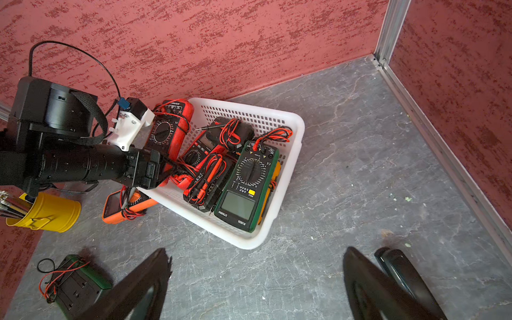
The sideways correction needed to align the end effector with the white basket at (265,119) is 1 inch to the right.
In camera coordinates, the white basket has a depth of 16 inches.
